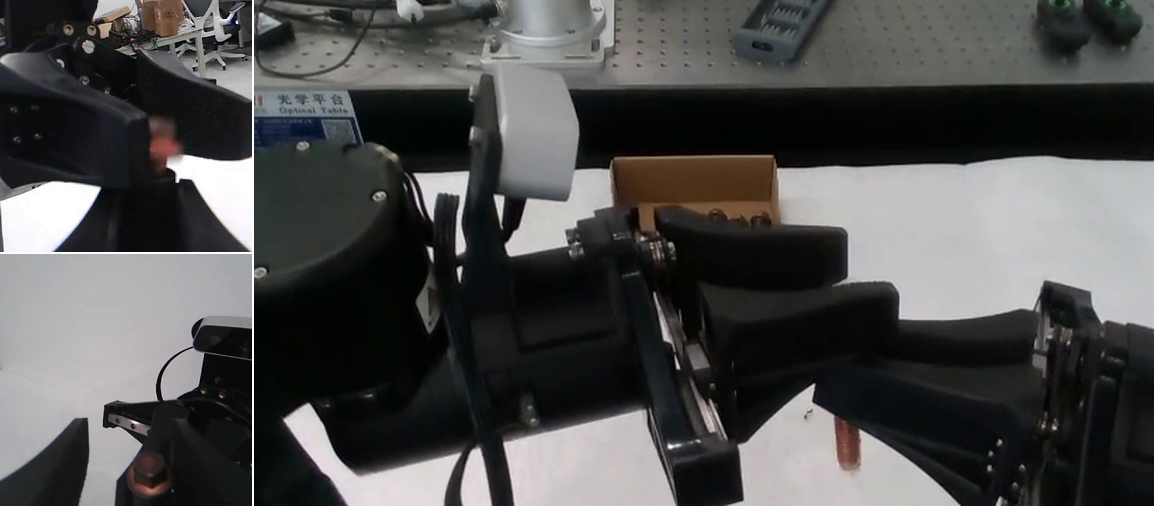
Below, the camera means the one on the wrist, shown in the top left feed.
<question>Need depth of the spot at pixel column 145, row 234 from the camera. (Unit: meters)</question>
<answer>Approx. 0.107 meters</answer>
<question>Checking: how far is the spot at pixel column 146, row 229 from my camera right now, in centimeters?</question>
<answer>Approx. 10.7 centimeters</answer>
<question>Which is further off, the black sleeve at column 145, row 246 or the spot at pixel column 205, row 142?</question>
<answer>The spot at pixel column 205, row 142</answer>
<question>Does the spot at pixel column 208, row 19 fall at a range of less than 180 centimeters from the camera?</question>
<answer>No</answer>
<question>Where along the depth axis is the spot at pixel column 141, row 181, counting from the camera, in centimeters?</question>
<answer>Approx. 10.3 centimeters</answer>
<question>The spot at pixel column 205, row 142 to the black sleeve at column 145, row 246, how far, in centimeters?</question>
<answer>Approx. 4.7 centimeters</answer>
